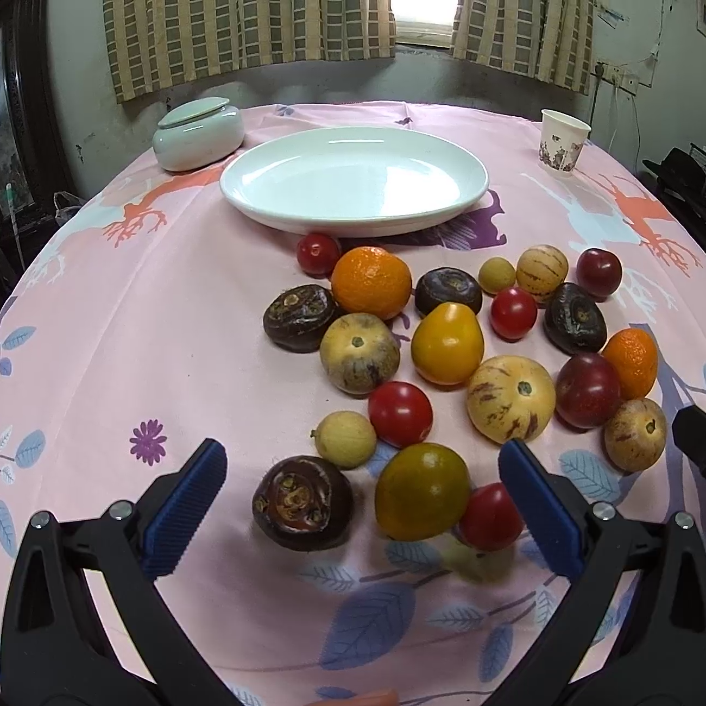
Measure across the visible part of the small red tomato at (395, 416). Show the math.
True size ≈ 2.7 cm
Endpoints: (374, 427), (428, 400)
Size in pixels = sqrt((428 - 374)^2 + (427 - 400)^2) = 60 px
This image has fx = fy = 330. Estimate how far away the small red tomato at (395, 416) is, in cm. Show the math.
Depth = focal length * true size / size in pixels = 330 * 2.7 / 60 = 14.9 cm
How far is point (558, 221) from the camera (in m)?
0.282
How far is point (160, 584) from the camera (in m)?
0.104
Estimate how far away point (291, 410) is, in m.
0.167
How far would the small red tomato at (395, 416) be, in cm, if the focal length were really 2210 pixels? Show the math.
Depth = focal length * true size / size in pixels = 2210 * 2.7 / 60 = 99.5 cm
